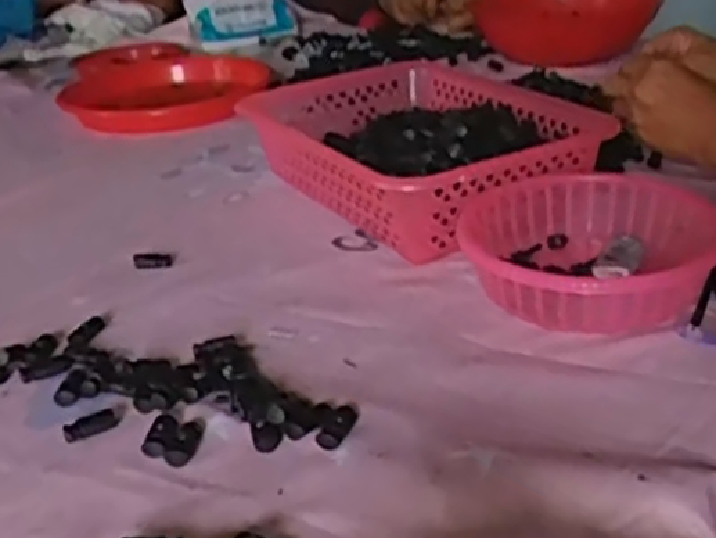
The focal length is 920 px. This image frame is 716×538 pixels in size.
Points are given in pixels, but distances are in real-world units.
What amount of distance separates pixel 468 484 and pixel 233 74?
766 mm

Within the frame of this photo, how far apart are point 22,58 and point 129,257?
745 millimetres

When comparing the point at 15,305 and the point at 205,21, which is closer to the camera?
the point at 15,305

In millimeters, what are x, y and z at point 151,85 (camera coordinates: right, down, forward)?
(-251, -223, 1135)

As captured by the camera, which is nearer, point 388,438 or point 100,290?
point 388,438

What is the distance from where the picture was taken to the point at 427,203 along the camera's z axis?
0.620 metres

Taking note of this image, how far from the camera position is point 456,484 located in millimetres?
435

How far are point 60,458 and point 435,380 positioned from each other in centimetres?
20.5

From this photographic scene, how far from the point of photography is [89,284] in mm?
668

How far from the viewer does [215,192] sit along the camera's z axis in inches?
32.12

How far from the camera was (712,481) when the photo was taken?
0.421 m

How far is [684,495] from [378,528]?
140 mm

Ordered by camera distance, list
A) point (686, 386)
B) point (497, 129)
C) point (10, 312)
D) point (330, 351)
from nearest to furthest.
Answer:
point (686, 386) → point (330, 351) → point (10, 312) → point (497, 129)

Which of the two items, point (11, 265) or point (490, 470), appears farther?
point (11, 265)

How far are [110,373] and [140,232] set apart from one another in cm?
21.7

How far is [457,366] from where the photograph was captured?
52.6cm

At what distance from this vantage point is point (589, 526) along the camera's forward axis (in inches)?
16.09

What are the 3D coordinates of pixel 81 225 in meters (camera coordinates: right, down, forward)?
(-0.227, -0.036, 0.766)

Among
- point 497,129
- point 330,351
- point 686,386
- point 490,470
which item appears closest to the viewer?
point 490,470

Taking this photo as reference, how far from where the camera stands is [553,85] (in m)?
0.993

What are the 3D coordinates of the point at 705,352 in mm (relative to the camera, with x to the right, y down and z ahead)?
(199, 48, 521)

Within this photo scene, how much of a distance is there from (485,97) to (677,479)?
0.462 metres

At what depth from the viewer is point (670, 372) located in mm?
511
